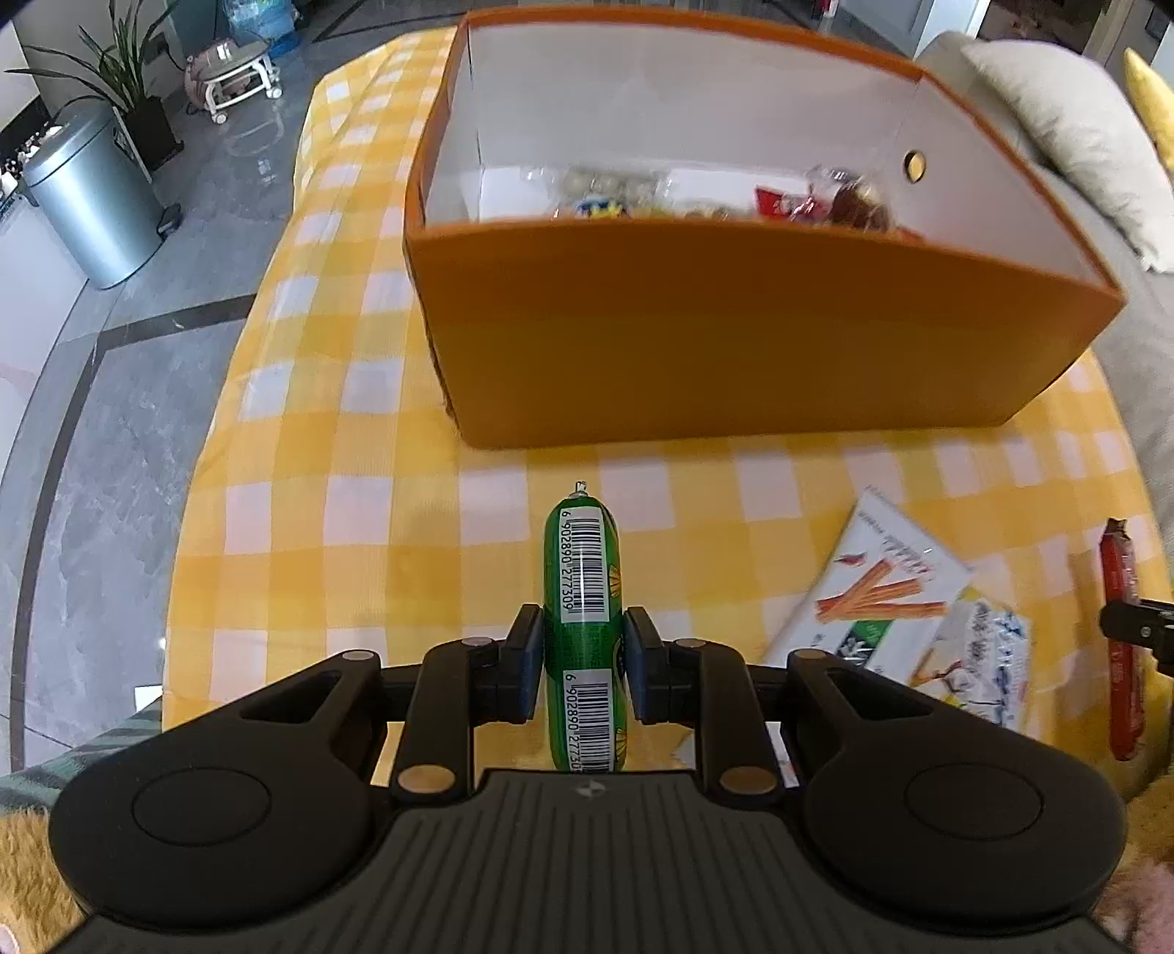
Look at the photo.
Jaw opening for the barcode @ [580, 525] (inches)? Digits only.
0.5
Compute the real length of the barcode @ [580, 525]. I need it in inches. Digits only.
1.2
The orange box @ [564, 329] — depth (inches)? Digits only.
6.3
